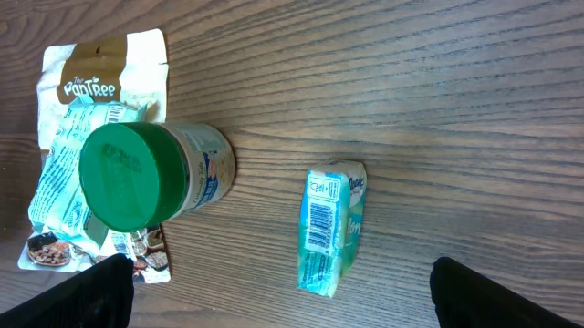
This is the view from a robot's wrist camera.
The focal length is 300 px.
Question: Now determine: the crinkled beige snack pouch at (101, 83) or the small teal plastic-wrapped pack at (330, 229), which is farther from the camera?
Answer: The crinkled beige snack pouch

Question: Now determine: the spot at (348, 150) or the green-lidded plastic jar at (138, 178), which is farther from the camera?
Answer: The spot at (348, 150)

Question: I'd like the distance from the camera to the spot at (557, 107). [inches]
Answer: 6.4 in

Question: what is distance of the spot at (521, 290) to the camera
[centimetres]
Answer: 17.9 cm

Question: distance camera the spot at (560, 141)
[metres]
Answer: 0.164 m

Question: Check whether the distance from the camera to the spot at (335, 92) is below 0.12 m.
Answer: No

